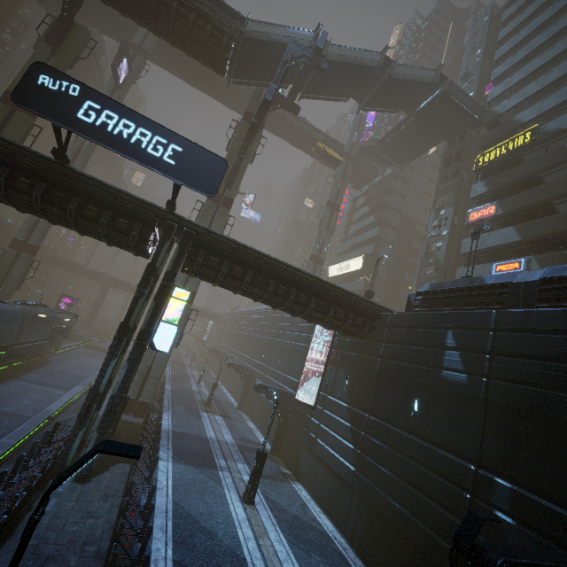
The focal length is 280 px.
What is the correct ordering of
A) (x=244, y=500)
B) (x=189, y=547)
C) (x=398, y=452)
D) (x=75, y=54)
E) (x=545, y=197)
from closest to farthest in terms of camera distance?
(x=189, y=547), (x=398, y=452), (x=244, y=500), (x=545, y=197), (x=75, y=54)

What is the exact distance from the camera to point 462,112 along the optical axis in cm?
3058

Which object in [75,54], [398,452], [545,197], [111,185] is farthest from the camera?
[75,54]

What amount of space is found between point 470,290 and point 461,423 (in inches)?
239

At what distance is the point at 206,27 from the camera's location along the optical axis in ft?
70.2

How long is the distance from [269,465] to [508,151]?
1294 inches

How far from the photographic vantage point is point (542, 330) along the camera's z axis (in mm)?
9945

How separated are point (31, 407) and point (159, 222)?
16648mm

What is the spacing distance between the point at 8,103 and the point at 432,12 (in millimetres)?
74270

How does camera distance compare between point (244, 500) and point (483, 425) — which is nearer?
point (483, 425)

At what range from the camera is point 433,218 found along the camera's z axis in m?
33.2

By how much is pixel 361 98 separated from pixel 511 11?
20.4 m

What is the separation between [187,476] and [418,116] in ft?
133

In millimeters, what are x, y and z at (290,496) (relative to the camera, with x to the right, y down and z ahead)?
(391, 12553, 16703)

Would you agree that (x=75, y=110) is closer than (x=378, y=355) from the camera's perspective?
Yes

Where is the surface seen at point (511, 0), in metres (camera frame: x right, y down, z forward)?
(26.78, -33.23, 33.28)

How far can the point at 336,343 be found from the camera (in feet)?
68.7

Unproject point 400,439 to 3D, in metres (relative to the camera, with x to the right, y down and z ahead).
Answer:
(5.47, 7.35, 13.32)

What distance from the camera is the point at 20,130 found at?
20.7 metres

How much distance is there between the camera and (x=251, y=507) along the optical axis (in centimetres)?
1424

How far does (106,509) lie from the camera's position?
1088 cm

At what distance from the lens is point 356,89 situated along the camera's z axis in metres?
29.4

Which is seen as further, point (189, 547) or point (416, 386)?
point (416, 386)
